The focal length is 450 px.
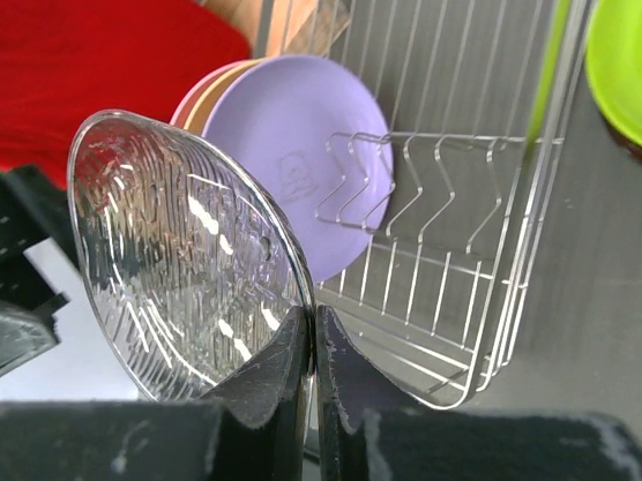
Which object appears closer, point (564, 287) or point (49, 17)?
point (564, 287)

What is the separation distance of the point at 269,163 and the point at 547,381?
11.14 inches

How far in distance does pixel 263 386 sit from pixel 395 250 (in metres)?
0.384

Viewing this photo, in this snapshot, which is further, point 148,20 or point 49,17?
point 148,20

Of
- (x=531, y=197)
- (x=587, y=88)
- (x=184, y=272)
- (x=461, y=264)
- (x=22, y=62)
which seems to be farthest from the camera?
(x=22, y=62)

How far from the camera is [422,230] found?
16.98 inches

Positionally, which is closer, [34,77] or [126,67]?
[34,77]

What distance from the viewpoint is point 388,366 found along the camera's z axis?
1.503ft

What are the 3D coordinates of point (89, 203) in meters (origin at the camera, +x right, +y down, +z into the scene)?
(-0.101, -0.016, 0.197)

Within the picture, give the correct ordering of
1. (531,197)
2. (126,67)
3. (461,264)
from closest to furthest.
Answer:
1. (531,197)
2. (461,264)
3. (126,67)

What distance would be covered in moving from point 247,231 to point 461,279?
28.7 cm

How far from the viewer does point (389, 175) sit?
0.451 meters

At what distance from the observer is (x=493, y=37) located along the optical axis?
1.292ft

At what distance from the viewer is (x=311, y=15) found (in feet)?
1.657

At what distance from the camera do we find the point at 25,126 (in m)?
0.451

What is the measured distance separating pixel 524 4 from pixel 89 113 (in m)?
0.431

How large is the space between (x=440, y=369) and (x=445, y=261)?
0.100 m

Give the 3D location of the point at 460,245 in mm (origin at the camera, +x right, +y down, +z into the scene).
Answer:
(125, 4, 405)

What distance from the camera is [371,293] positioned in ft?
1.572

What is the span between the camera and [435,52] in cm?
43.6

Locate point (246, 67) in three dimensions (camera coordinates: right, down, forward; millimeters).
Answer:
(-62, -144, 380)

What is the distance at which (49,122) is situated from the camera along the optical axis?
1.503 feet

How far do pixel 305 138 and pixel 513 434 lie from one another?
384 mm
